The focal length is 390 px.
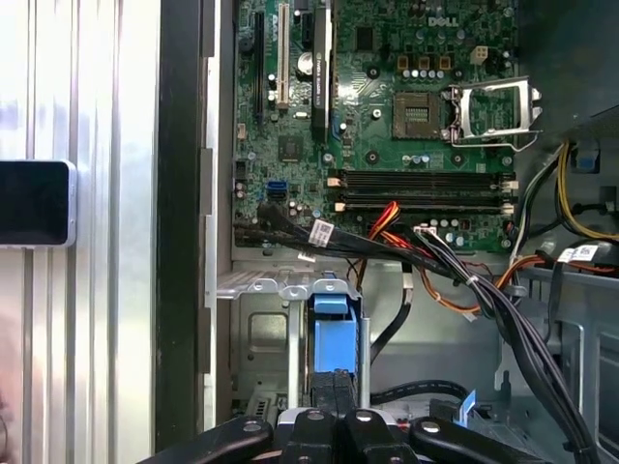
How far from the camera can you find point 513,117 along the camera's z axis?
32.7 cm

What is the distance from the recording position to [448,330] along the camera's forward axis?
35.2cm

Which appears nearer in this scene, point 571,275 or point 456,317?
point 571,275

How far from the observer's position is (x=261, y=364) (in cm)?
34.8

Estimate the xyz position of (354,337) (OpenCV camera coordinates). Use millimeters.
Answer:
(24, 52, 196)

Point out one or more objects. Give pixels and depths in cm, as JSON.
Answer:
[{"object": "disk", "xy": [329, 324], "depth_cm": 19.5}]

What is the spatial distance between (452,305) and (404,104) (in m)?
0.180

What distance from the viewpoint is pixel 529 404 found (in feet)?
1.023

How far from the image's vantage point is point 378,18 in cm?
33.5

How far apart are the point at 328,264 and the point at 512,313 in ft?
0.485

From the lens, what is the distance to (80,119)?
350 millimetres

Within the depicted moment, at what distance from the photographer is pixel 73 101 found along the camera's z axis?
35.0 centimetres

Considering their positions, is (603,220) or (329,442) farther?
(603,220)

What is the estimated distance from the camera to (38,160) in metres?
0.342

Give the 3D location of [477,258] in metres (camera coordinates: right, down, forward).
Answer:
(0.152, 0.020, 0.342)

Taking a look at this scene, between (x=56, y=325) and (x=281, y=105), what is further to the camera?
(x=56, y=325)

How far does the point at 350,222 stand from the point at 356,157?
0.189ft

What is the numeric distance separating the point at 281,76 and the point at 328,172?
92mm
